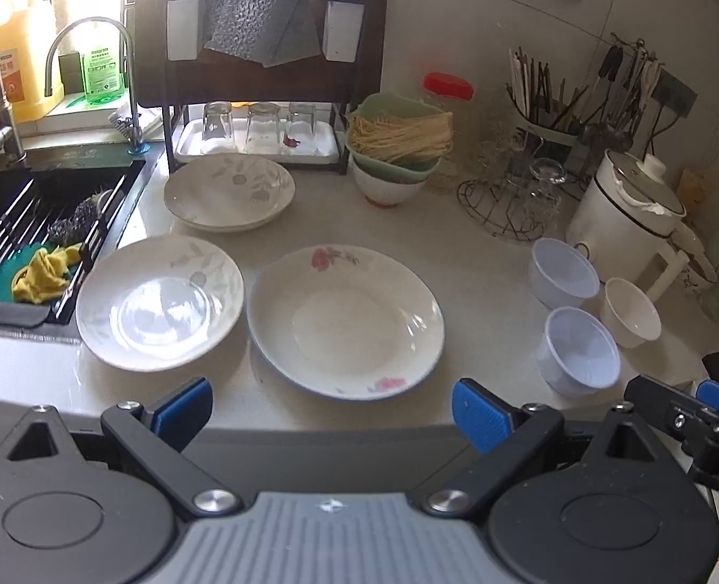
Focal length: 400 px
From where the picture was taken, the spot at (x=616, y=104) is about 66 cm away.
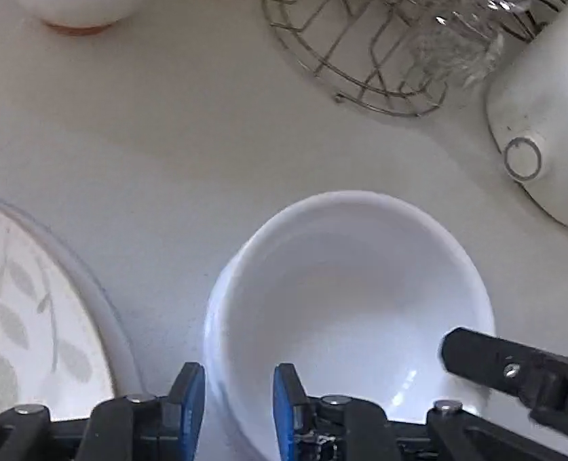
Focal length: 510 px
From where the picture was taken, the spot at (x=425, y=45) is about 32 cm away.
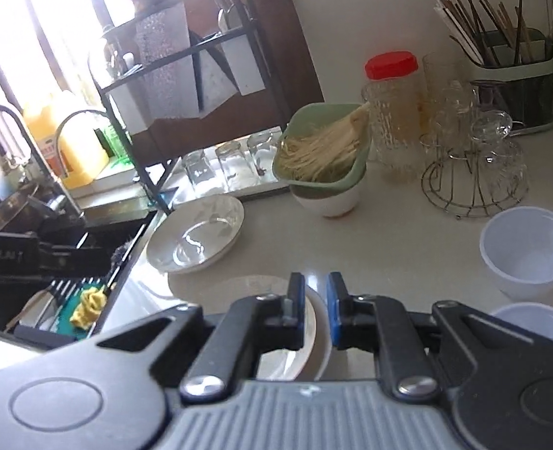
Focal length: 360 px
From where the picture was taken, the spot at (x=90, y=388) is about 5 cm away.
